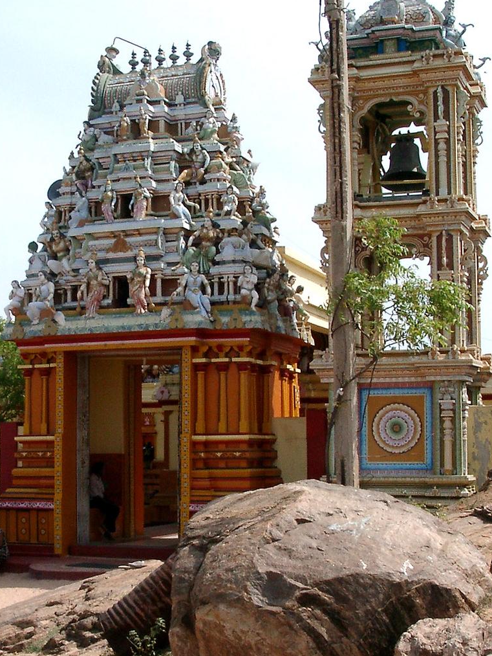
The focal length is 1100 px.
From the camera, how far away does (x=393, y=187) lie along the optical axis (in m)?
19.3

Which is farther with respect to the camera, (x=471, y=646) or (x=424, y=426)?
(x=424, y=426)

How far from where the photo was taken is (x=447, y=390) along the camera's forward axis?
57.3 ft

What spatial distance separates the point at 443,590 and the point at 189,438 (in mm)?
11556

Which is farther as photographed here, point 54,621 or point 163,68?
point 163,68

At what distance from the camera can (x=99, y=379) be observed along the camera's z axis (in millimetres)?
20727

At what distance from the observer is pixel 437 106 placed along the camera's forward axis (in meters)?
18.4

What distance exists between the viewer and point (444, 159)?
18252 mm

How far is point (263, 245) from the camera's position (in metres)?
19.7

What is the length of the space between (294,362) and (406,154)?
4.47 metres

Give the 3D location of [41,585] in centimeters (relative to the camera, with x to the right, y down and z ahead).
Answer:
(-313, 395, 1677)

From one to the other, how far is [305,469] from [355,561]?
11549 millimetres

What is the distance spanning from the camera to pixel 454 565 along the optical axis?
7.63 meters

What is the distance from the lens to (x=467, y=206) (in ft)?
59.2

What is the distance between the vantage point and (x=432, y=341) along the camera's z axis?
51.4ft

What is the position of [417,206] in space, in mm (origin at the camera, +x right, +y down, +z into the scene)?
(2846, -2019, 18363)

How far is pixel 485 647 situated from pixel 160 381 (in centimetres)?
2005

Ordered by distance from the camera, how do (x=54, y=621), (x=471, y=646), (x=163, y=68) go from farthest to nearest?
(x=163, y=68), (x=54, y=621), (x=471, y=646)

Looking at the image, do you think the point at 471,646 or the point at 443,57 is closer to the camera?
the point at 471,646

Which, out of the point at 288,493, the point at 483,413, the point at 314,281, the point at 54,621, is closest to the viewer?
the point at 288,493

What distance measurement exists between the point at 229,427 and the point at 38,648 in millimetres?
7663

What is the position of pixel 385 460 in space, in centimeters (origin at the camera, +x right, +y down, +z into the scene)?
(224, 213, 1775)

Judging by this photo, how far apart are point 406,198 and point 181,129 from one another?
463cm
